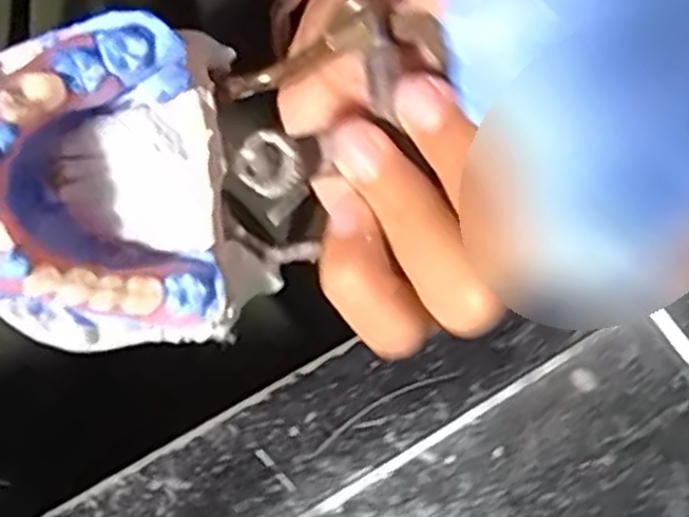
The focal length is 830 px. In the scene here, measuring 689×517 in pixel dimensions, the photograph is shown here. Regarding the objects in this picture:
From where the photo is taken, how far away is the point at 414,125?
171 mm

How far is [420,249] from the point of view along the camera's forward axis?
167mm

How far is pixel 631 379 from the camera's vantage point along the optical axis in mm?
209

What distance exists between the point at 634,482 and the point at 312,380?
84 millimetres

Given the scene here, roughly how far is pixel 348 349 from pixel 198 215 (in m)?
0.053

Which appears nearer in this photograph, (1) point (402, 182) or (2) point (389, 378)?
(1) point (402, 182)

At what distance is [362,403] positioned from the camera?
21.5 cm

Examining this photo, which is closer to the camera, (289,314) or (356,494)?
(356,494)

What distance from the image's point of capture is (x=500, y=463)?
20.5 centimetres

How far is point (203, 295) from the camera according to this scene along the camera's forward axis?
195mm

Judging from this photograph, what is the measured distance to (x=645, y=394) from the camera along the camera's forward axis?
0.207 meters

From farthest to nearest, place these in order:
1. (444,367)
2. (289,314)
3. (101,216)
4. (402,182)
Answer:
(289,314), (444,367), (101,216), (402,182)

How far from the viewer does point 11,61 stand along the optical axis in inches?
7.39

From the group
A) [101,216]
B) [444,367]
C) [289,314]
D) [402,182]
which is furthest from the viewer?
[289,314]

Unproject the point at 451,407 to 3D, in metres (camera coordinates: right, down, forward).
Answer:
(0.027, 0.038, 0.212)

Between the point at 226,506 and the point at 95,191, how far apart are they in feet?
0.267

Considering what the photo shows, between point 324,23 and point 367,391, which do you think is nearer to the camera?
point 324,23

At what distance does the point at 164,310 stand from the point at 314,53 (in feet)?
0.224

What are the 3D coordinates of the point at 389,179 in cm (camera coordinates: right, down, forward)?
(0.9, -1.6, 16.9)

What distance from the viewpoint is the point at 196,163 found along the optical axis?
19.9cm

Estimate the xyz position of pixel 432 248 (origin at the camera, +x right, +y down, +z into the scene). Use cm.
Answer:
(1.8, -0.2, 16.5)

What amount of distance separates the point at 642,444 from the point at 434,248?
0.082 meters

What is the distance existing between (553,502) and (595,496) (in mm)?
10
